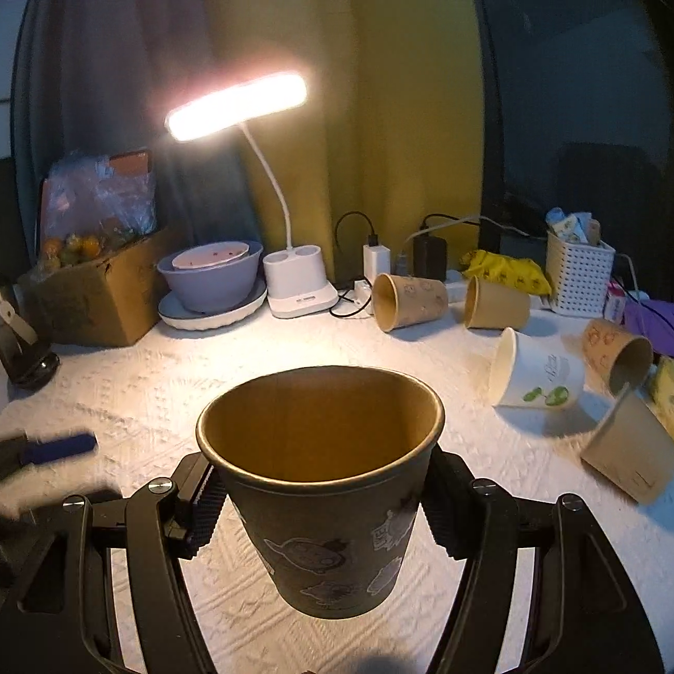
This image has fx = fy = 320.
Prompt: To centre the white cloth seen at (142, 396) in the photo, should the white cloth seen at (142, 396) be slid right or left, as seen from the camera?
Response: Right

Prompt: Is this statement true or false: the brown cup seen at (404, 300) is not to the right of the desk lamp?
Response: False

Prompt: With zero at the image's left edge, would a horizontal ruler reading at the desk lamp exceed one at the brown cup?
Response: No

